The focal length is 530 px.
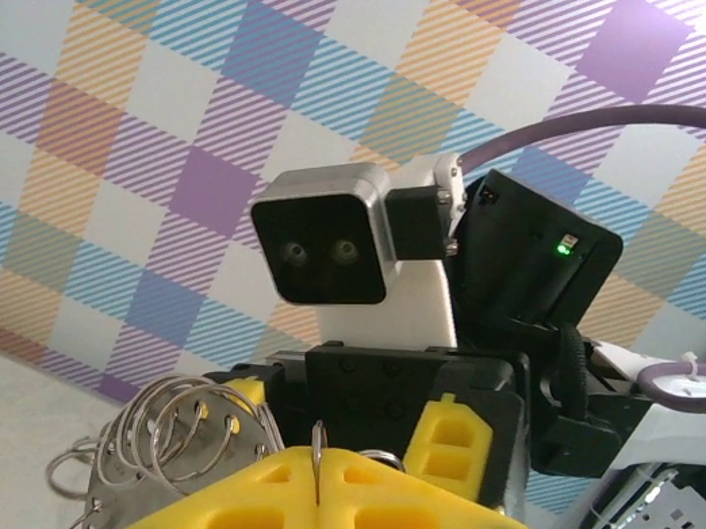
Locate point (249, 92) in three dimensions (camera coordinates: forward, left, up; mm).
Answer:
(606, 119, 197)

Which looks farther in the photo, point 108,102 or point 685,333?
point 685,333

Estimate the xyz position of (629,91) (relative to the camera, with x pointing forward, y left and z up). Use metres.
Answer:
(0.617, -0.308, 0.193)

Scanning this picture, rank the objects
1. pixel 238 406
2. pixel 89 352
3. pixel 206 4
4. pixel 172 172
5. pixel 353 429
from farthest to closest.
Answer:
pixel 89 352
pixel 172 172
pixel 206 4
pixel 353 429
pixel 238 406

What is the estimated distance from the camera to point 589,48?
59.9 cm

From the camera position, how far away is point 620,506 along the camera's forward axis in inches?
29.11

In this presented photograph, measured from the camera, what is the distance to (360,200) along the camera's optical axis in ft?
0.517

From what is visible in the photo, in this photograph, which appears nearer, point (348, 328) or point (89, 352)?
point (348, 328)

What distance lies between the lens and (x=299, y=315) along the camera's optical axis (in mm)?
698

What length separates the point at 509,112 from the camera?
0.620 meters

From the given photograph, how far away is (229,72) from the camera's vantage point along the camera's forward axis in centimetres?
59.8

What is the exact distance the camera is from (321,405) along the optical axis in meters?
0.190

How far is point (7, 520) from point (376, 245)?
0.509 meters

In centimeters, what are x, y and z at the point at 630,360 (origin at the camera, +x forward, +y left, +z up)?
(32.2, -16.3, -5.7)

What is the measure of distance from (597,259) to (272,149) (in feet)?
1.500

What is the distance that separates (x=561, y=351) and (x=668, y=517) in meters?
0.279

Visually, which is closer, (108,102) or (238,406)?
(238,406)

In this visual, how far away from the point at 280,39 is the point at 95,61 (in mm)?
215

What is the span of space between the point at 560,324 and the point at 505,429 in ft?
0.408

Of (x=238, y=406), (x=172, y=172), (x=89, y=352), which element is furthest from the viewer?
(x=89, y=352)

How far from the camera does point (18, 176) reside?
2.069ft

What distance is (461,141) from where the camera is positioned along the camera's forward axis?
2.065 feet

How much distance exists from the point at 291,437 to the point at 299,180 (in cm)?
9.1
